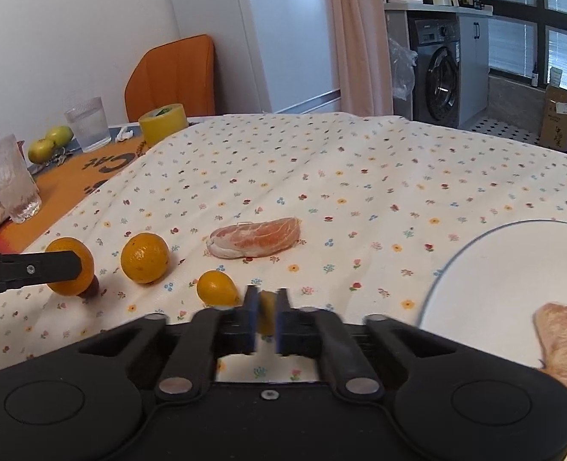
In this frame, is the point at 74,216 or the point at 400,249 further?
the point at 74,216

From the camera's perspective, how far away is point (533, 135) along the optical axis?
5.884 feet

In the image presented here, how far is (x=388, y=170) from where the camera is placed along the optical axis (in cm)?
30.3

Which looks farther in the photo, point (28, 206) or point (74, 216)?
point (28, 206)

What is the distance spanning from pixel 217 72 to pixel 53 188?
2.538ft

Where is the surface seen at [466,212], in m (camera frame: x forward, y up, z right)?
(0.239, 0.014, 0.157)

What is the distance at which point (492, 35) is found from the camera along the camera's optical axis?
1.758 m

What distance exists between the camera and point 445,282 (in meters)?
0.147

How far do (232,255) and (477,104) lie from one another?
8.029ft

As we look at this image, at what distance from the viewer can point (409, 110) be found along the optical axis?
1377mm

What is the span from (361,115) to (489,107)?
5.796 ft

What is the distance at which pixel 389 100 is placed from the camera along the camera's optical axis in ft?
3.786

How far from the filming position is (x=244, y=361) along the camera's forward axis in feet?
0.565

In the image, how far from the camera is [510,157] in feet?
0.979

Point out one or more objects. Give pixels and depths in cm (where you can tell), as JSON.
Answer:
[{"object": "tabletop", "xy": [346, 192], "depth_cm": 29.0}, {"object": "small greenish-yellow fruit", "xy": [266, 312]}]

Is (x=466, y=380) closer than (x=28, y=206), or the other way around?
(x=466, y=380)

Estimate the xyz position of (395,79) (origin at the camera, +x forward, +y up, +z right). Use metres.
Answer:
(1.232, 0.658, 0.500)

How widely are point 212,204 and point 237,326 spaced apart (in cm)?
22.5
